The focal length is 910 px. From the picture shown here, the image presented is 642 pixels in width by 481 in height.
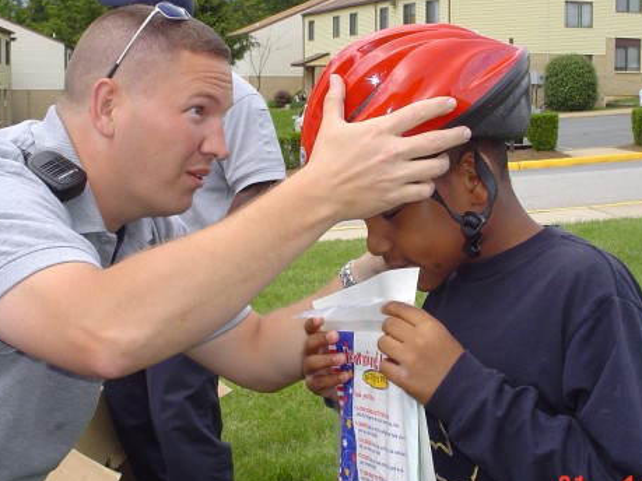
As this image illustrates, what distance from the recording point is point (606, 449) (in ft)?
5.83

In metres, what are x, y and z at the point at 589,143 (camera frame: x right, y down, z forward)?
(7.48, -2.71, 25.18)

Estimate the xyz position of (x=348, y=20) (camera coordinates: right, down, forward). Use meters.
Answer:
(1.70, -13.42, 54.96)

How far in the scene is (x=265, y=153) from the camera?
394 cm

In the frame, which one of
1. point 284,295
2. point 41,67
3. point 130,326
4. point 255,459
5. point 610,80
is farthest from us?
point 41,67

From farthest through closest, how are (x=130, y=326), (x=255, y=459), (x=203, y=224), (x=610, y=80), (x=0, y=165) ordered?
(x=610, y=80)
(x=255, y=459)
(x=203, y=224)
(x=0, y=165)
(x=130, y=326)

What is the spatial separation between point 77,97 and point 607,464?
1.64m

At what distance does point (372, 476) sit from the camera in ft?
6.67

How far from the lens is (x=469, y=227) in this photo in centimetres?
196

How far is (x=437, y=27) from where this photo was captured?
7.12 feet

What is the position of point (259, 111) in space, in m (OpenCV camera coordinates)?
(-0.27, -0.57, 3.98)

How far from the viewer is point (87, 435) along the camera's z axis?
4087 millimetres

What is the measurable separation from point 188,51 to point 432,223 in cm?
86

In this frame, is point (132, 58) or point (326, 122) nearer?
point (326, 122)

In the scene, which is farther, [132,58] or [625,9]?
[625,9]

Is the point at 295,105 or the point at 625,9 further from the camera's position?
the point at 295,105

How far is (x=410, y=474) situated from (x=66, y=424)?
1012mm

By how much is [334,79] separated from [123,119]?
2.19 ft

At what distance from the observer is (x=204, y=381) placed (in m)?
3.92

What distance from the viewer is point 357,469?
209 cm

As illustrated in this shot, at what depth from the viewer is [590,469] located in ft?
5.94

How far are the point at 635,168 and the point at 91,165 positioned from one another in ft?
58.8

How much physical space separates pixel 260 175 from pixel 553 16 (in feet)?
146
